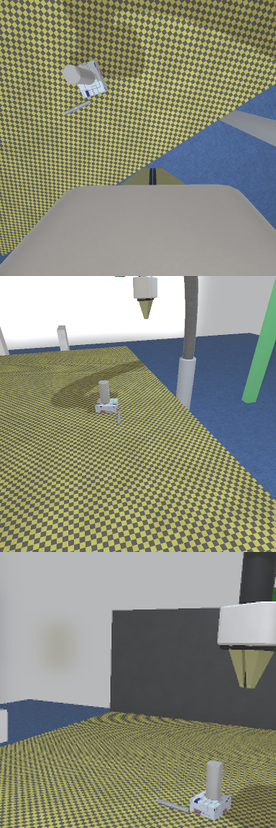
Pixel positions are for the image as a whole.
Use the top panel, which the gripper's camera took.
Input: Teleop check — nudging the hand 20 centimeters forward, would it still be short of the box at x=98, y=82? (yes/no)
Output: Yes.
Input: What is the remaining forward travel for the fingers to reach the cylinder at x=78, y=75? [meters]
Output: 0.167
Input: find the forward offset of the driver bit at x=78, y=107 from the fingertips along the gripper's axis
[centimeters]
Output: 25.7
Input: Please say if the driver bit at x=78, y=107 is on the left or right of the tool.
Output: left
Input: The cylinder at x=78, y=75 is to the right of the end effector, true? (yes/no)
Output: No.
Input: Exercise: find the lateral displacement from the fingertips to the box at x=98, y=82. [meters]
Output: 0.121 to the left
